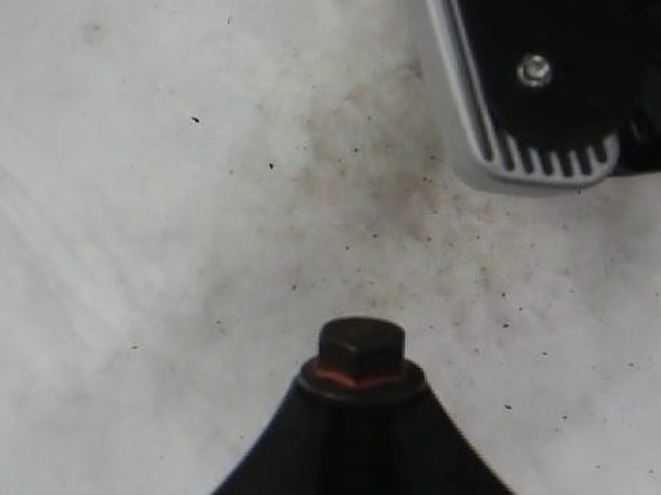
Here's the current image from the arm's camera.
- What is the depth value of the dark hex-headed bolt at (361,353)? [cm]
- 10.2 centimetres
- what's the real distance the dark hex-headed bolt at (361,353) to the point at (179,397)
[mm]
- 157 millimetres
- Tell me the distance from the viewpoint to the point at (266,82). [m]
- 0.263 metres
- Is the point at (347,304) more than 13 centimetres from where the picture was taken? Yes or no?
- Yes
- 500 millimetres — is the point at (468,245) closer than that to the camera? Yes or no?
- Yes
